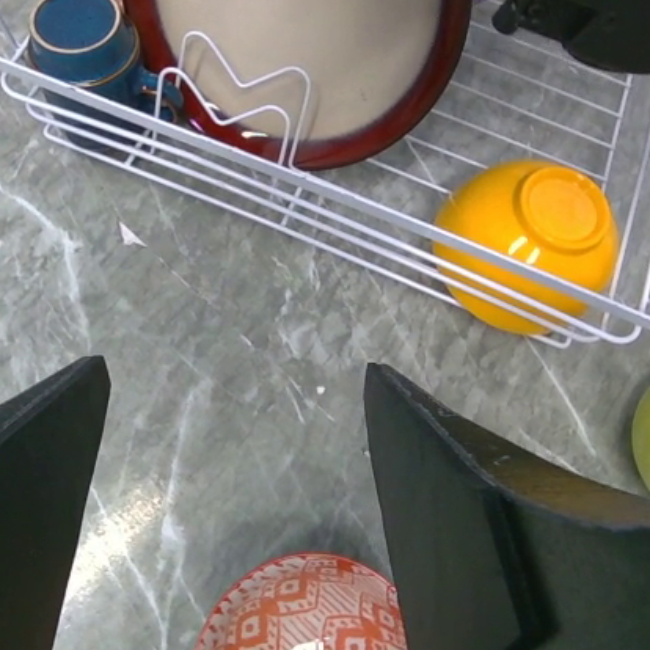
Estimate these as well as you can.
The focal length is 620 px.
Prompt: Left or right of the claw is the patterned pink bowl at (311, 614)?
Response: right

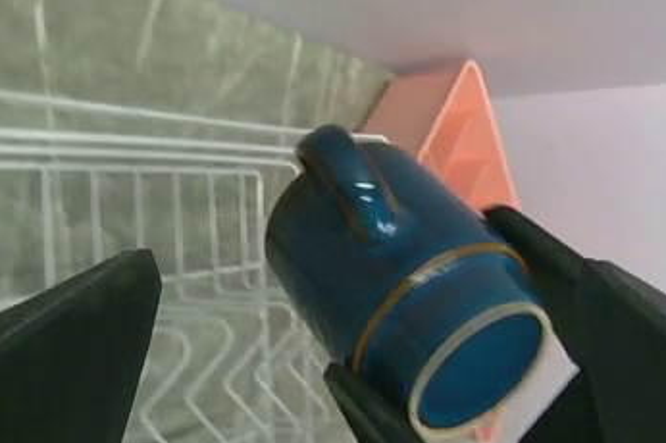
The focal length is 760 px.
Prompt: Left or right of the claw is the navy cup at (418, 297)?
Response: right

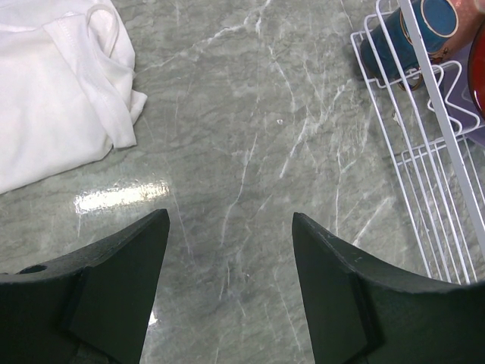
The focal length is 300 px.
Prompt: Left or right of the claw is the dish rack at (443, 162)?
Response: right

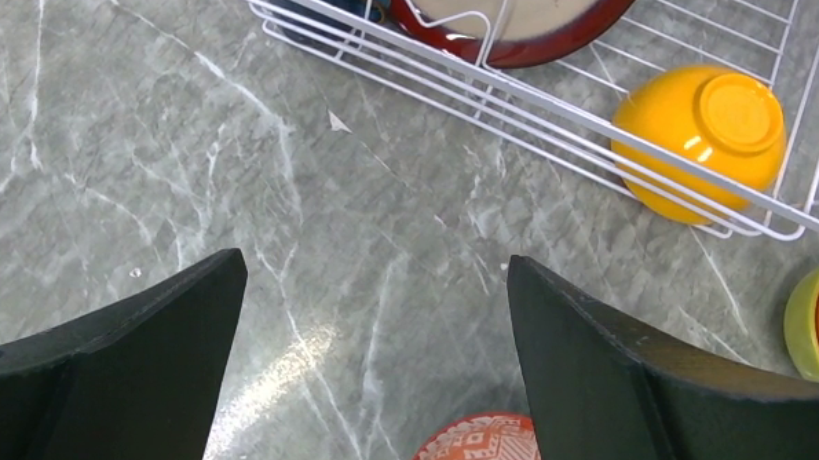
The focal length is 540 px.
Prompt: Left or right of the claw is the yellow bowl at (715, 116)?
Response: right

